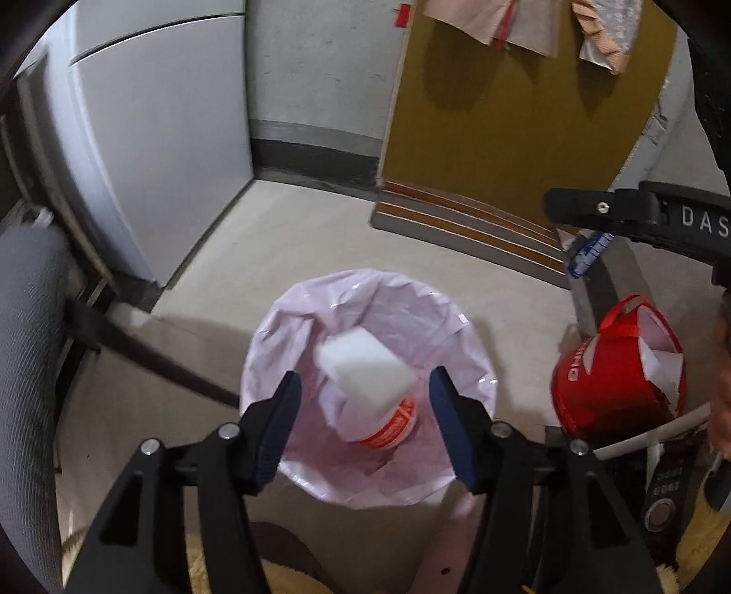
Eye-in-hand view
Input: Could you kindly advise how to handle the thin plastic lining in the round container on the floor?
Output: Please hold it gently by its rim, as thin plastic can tear if pulled hard.
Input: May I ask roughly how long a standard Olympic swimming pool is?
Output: 50 metres
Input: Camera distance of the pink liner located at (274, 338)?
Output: 293mm.
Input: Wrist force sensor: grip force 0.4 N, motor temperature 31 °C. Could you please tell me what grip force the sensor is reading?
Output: The grip force reading is 0.4 N.
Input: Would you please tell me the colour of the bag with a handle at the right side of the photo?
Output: The bag with a handle is red.
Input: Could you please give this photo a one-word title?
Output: Disposal
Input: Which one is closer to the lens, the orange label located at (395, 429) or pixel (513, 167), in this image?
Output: The orange label located at (395, 429).
